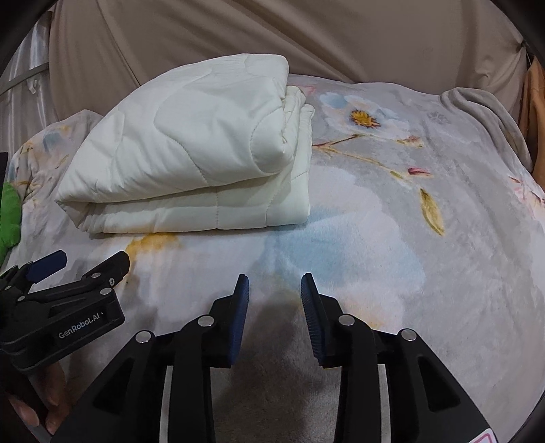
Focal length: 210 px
Measured from the camera, the grey floral blanket near (391, 238) is 154 millimetres away.
The actual distance between the grey floral blanket near (391, 238) and the spot at (421, 132) is close to 280 millimetres.
The spot at (377, 126) lies at roughly 296 millimetres from the camera.
The distance between the lens and the spot at (266, 162) is 112 millimetres.
Relative to the camera, the spot at (351, 117) sits at a depth of 308 millimetres.
Of the spot at (379, 241) and the spot at (243, 395), the one nearer the lens is the spot at (243, 395).
The estimated depth of the spot at (146, 106) from the camera is 131 millimetres.
